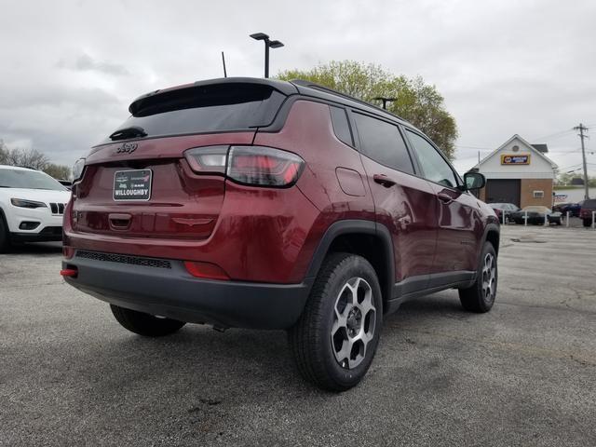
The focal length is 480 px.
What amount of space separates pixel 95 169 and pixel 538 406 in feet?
9.31

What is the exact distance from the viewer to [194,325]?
4008mm

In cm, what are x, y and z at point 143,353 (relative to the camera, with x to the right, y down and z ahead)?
(-105, 89, 324)

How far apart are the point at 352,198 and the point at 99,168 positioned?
1.51 m

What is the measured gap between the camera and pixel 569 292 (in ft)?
19.9

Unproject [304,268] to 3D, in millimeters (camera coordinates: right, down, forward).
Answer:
(30, 224, 2359)

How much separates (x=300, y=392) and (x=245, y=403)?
326 mm

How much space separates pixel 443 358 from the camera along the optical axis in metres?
3.29

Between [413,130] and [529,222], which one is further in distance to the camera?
[529,222]

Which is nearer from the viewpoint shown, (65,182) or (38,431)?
(38,431)

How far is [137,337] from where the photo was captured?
3.60 meters

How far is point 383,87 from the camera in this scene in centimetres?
3853

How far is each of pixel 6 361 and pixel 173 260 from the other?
159 cm

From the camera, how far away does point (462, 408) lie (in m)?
2.49

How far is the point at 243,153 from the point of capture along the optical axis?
89.8 inches

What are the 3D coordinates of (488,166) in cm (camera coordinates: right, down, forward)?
(1901, -572, 4753)

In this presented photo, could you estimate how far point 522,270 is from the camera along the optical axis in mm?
8312

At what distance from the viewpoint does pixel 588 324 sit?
4355mm

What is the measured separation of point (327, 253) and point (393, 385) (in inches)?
34.7

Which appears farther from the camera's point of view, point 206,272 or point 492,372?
point 492,372

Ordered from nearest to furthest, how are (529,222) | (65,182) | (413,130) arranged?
1. (413,130)
2. (65,182)
3. (529,222)

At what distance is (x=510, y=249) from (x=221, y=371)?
1184cm

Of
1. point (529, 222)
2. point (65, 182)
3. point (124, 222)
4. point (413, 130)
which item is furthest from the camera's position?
point (529, 222)
